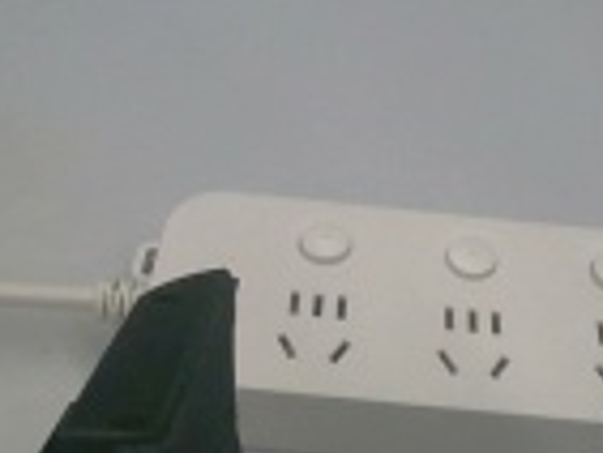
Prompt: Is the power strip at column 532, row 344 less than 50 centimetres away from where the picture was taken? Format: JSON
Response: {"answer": true}

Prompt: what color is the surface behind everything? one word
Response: gray

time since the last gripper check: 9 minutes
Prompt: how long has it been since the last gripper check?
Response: 9 minutes

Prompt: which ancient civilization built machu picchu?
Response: machu picchu was built by the inca.

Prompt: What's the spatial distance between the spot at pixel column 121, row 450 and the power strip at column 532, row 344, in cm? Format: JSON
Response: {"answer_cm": 19.2}

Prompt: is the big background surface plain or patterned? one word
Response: plain

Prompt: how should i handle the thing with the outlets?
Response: keep it dry

